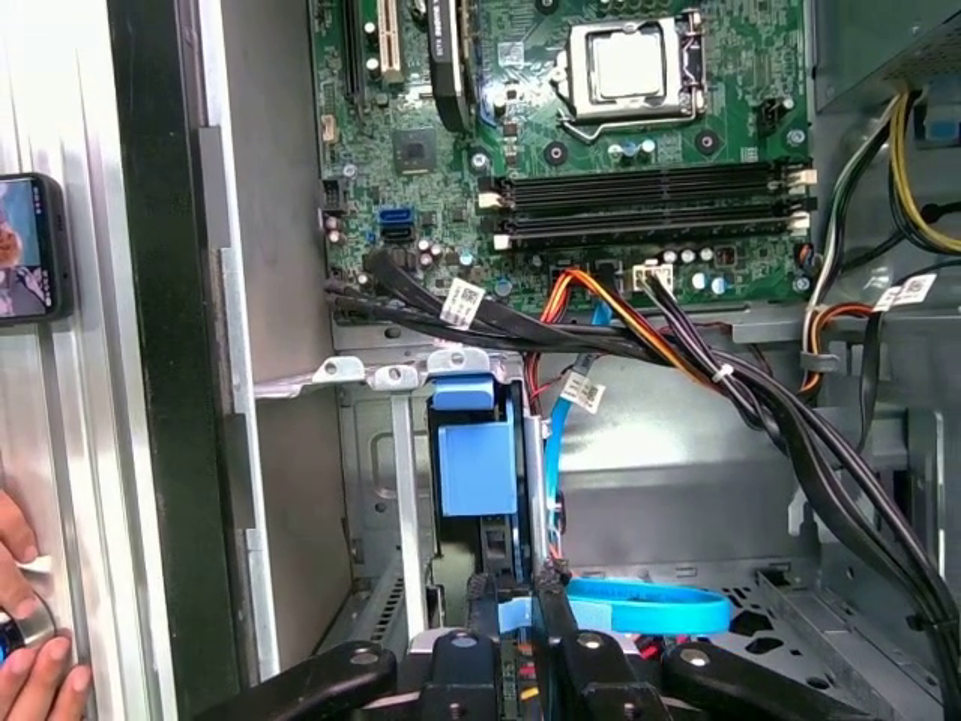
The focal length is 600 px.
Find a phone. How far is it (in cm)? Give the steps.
Location: (35, 244)
Endpoints: (36, 173), (36, 322)
Size in the image = 322 - 173 = 149 px
True size ≈ 8.0 cm
Depth = focal length * true size / size in the image = 600 * 8.0 / 149 = 32.2 cm
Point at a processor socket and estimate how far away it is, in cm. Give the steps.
Location: (622, 74)
Endpoints: (552, 79), (702, 64)
Size in the image = sqrt((702 - 552)^2 + (79 - 64)^2) = 151 px
True size ≈ 7.4 cm
Depth = focal length * true size / size in the image = 600 * 7.4 / 151 = 29.4 cm
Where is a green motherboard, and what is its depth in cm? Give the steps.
Location: (392, 158)
Endpoints: (322, 156), (808, 156)
Size in the image = 808 - 322 = 486 px
True size ≈ 24.2 cm
Depth = focal length * true size / size in the image = 600 * 24.2 / 486 = 29.9 cm
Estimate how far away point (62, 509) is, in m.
0.341
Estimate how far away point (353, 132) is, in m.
0.301
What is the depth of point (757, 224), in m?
0.283
